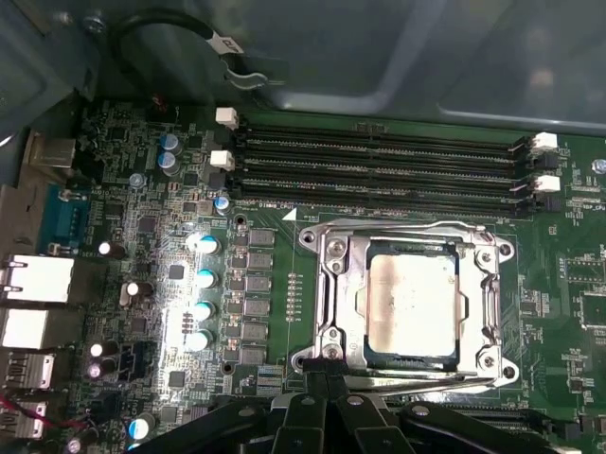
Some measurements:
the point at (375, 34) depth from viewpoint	0.14 meters
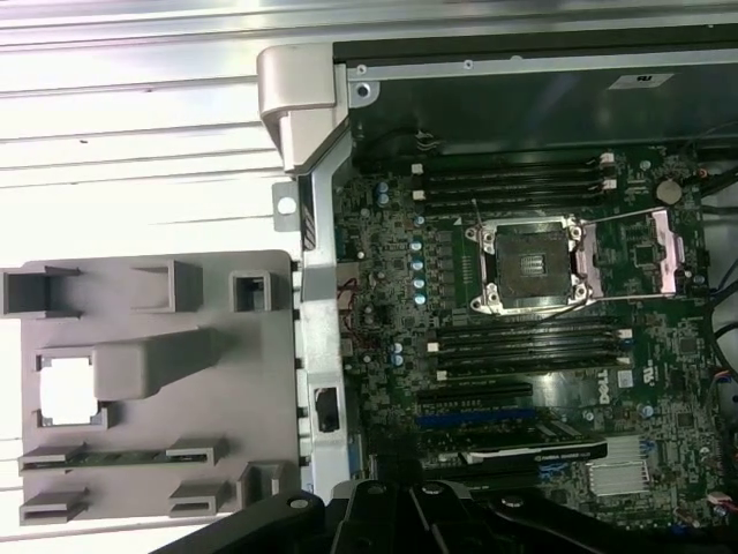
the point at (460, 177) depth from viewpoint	0.36 meters
